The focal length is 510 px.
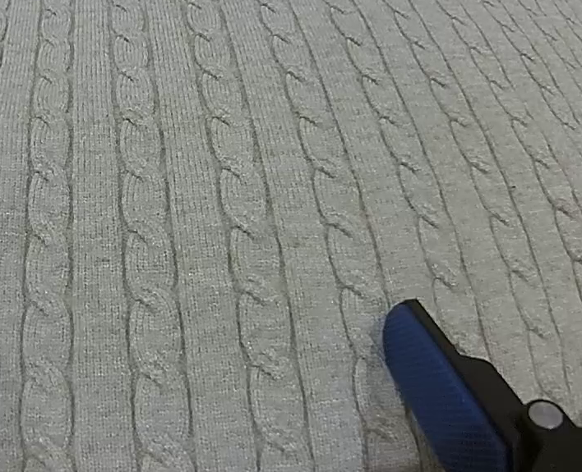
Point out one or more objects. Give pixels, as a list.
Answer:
- beige cable-knit sweater (217, 143)

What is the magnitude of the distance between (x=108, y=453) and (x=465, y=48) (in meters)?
0.18

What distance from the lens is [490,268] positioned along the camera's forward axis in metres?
0.13

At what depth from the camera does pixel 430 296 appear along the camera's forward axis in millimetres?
126

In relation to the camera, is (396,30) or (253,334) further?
(396,30)

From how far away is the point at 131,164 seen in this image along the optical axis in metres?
0.13

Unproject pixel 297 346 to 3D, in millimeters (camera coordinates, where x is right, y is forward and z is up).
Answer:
(2, 114, -25)

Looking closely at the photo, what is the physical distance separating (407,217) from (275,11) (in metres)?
0.09

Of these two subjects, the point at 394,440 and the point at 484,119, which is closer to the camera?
the point at 394,440

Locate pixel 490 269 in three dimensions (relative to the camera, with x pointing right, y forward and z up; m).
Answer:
(0.055, 0.133, -0.010)

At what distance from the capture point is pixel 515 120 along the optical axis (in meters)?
0.16

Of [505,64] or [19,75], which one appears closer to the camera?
[19,75]

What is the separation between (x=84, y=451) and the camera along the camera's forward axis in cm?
9.4

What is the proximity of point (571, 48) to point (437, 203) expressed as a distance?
0.13 m

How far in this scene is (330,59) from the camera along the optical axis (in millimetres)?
162

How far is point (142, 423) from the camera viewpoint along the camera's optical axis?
0.10 metres

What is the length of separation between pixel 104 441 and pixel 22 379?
23mm

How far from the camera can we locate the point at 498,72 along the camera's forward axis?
0.18 meters
